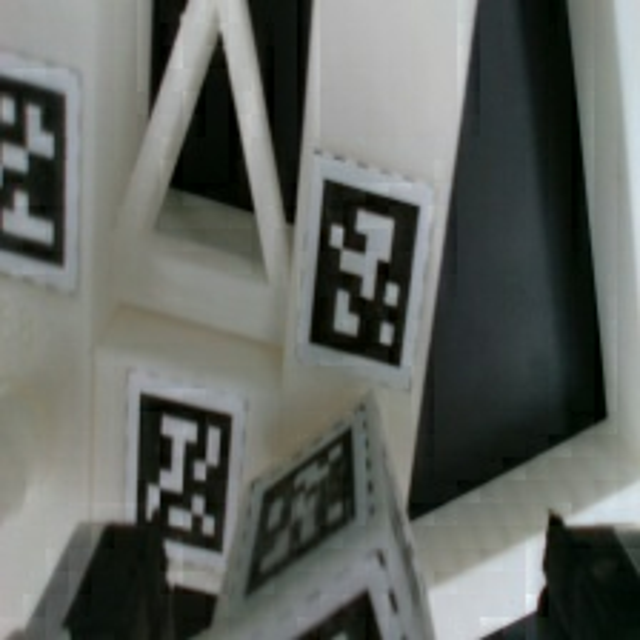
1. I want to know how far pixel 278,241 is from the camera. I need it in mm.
Its depth is about 99 mm.
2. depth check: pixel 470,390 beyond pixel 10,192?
Yes.
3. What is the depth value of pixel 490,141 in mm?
About 187 mm.
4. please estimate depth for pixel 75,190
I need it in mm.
Depth: 89 mm.
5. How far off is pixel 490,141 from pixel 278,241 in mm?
About 122 mm apart.
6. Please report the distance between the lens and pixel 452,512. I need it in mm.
It's roughly 212 mm from the lens.
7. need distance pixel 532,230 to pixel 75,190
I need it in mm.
Around 173 mm, point to point.
